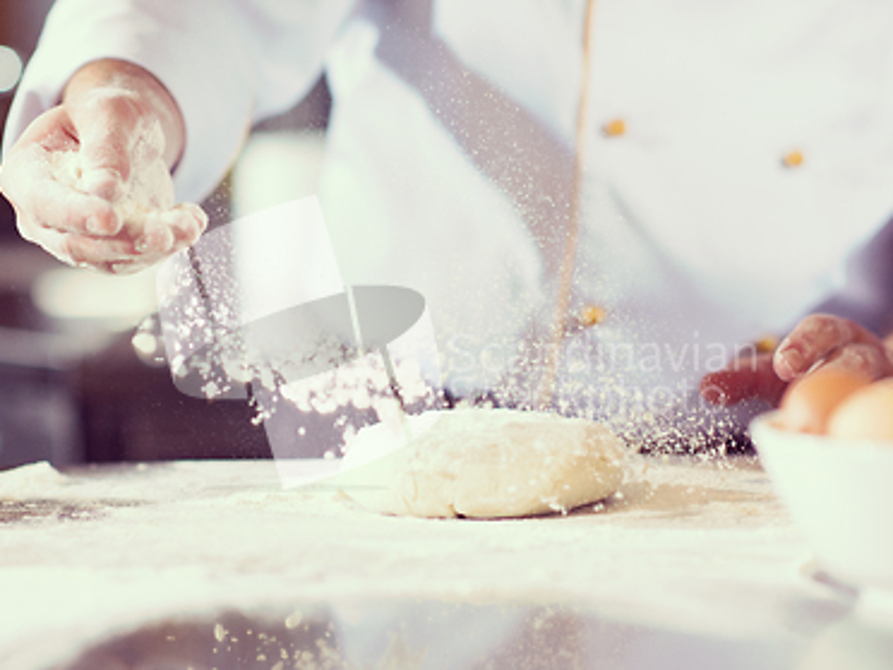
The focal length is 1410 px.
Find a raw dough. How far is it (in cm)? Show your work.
Pixel: (483, 464)
Endpoints: (337, 476), (625, 457)
Size in pixels = sqrt((625 - 337)^2 + (476 - 457)^2) = 289 px
True size: about 14.4 cm
Depth = focal length * true size / size in pixels = 1410 * 14.4 / 289 = 70.3 cm
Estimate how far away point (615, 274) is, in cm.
103.5
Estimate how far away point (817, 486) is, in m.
0.489
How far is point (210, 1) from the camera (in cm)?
103.0
